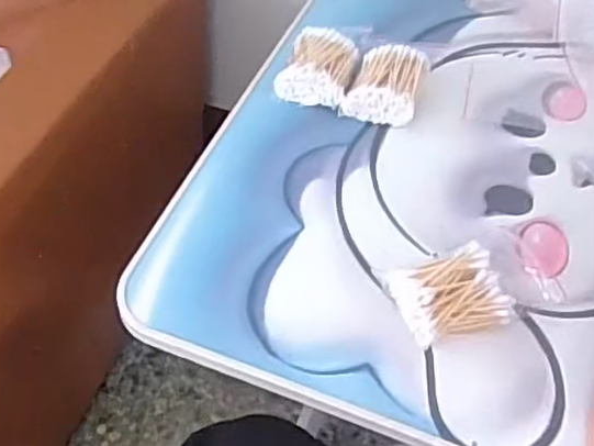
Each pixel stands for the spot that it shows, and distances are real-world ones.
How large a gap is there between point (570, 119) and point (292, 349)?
12.94 inches

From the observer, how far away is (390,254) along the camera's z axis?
1.732 feet

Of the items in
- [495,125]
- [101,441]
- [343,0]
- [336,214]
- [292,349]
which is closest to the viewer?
[292,349]

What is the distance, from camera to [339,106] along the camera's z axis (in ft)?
2.01

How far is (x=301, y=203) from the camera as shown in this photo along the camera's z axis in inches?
22.13

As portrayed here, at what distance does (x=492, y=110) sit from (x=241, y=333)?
0.31m

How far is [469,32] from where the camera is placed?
2.329 feet

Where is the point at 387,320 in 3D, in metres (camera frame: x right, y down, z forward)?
(0.061, 0.066, 0.494)

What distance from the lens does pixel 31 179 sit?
0.66 m

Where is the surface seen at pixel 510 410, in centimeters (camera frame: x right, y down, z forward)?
(13.4, 11.8, 46.0)

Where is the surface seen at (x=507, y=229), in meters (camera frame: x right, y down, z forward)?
(0.157, 0.005, 0.544)

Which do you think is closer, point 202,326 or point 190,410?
point 202,326

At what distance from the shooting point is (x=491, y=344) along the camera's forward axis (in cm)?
48.6

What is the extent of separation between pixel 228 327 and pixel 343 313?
80mm

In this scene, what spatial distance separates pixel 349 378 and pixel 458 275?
101 mm

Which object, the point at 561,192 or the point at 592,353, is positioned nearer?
the point at 592,353

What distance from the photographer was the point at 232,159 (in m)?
0.59

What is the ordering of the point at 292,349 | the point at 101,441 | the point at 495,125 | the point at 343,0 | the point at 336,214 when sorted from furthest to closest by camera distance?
the point at 101,441 > the point at 343,0 > the point at 495,125 > the point at 336,214 > the point at 292,349

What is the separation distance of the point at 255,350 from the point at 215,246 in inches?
3.59

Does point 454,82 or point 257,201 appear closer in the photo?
point 257,201

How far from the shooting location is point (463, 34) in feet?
2.33

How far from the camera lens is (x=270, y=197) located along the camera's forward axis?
56.7 centimetres

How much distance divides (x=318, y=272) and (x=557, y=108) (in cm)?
27.6
